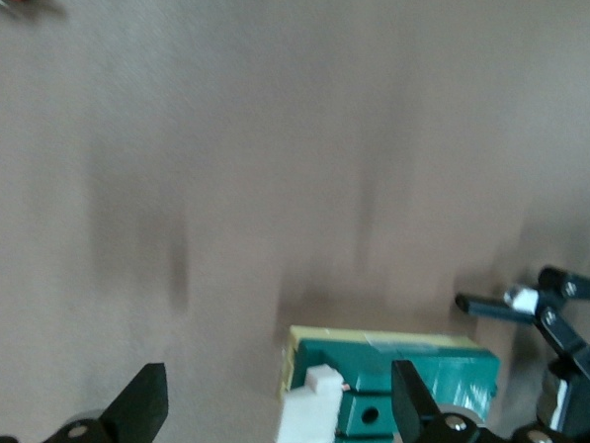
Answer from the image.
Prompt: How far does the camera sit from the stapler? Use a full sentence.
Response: The camera can't see the stapler from here.

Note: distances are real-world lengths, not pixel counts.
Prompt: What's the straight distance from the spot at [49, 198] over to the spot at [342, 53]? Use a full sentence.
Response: The spot at [49, 198] and the spot at [342, 53] sit about 15.1 centimeters from each other.

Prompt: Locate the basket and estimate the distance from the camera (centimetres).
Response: No basket in view, so I can't say.

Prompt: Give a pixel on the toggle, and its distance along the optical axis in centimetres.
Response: [307, 422], 16.5 centimeters

